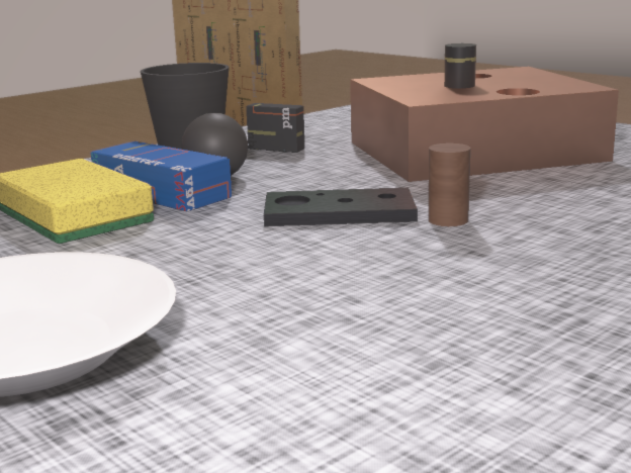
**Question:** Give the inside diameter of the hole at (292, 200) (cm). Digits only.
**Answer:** 2.5

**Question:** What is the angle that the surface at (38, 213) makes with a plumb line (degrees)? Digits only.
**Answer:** 0

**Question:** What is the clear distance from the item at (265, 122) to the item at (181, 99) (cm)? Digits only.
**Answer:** 2.3

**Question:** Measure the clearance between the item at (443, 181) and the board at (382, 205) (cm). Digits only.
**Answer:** 0.7

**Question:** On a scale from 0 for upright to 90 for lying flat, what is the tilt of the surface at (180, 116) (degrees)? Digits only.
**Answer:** 8

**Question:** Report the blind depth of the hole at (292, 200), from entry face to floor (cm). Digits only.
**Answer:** 0.3

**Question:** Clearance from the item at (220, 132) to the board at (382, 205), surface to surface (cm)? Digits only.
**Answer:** 6.3

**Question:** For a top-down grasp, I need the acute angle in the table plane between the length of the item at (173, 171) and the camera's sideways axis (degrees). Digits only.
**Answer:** 39

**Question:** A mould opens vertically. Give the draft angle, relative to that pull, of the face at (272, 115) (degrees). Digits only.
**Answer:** 0

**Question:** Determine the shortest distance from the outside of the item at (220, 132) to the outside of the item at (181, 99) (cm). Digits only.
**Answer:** 2.4

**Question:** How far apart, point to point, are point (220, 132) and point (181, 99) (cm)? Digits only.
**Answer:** 7.4

